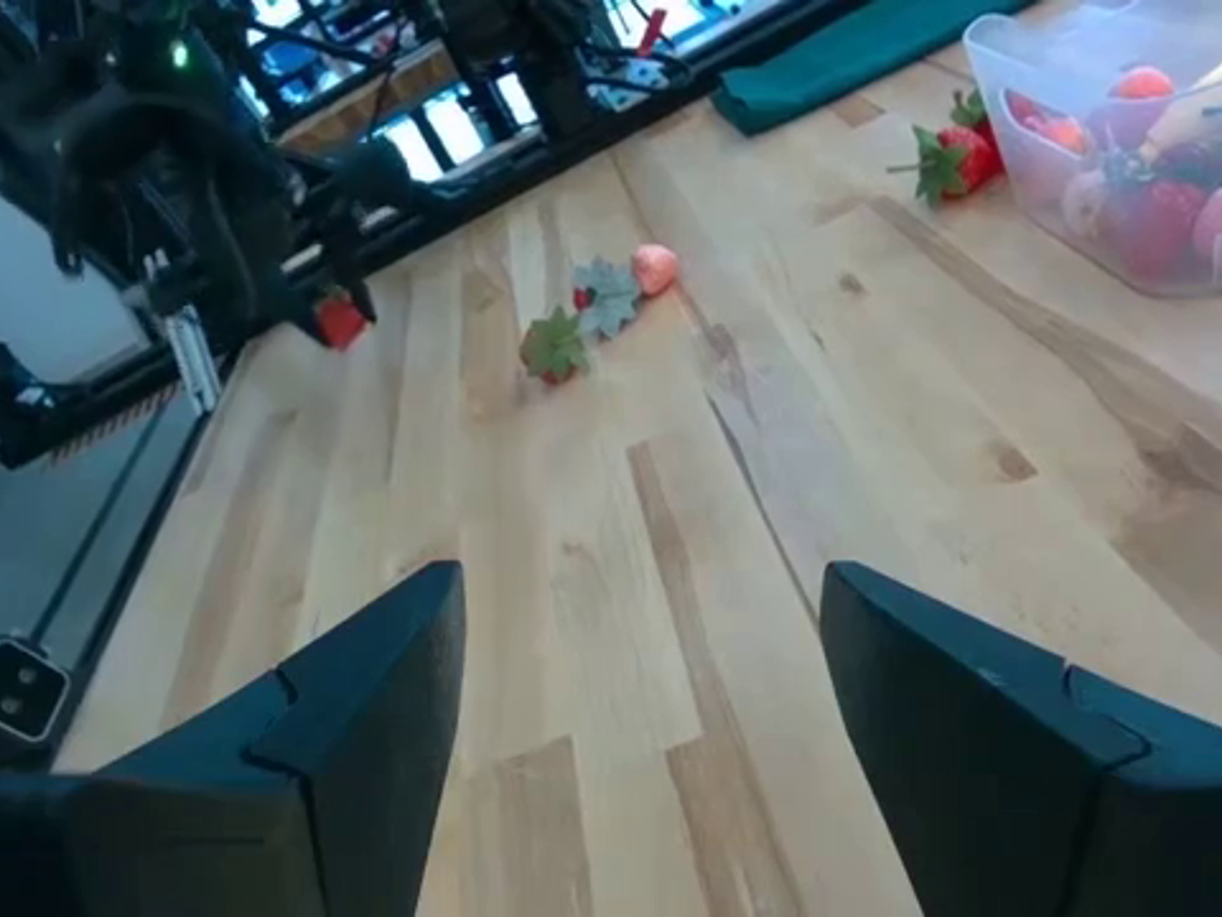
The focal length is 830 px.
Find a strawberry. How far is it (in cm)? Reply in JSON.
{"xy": [955, 166], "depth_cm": 39.5}
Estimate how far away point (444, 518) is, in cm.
40.3
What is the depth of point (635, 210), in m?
0.582
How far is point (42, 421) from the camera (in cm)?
79.5
